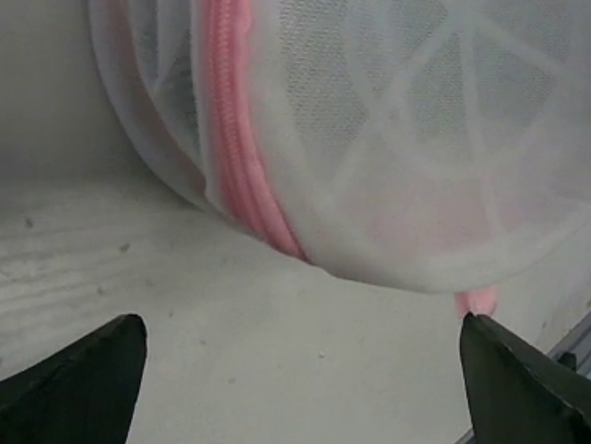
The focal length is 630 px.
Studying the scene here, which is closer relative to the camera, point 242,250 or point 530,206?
point 530,206

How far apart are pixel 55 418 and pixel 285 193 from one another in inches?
2.29

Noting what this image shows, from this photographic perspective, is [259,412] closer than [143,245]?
No

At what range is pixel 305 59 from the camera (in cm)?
12.5

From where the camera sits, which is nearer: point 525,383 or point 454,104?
point 525,383

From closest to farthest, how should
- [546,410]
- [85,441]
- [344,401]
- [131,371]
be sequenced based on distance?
[546,410], [85,441], [131,371], [344,401]

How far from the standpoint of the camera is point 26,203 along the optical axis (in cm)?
18.3

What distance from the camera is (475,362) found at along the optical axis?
0.437ft

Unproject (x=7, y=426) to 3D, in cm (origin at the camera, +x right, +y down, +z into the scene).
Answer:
(-3.9, 2.8, 8.8)

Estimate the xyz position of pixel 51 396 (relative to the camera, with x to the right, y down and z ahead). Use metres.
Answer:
(-0.038, 0.027, 0.101)

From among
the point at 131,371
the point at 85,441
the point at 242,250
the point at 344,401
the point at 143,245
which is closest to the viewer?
the point at 85,441

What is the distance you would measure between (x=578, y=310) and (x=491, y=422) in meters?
0.557

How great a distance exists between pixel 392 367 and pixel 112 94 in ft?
0.717

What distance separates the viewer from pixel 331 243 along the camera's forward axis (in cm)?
14.1

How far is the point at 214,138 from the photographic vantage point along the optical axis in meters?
0.124

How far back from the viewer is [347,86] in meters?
0.135

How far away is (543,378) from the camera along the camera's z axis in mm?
101

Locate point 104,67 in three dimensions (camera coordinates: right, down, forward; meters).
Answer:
(-0.058, -0.047, 0.196)

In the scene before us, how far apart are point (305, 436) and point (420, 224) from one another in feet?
0.549

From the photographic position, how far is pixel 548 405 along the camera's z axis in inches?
3.56

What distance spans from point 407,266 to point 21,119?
0.113 meters

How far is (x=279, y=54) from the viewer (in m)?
0.121

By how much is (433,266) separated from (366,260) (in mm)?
24
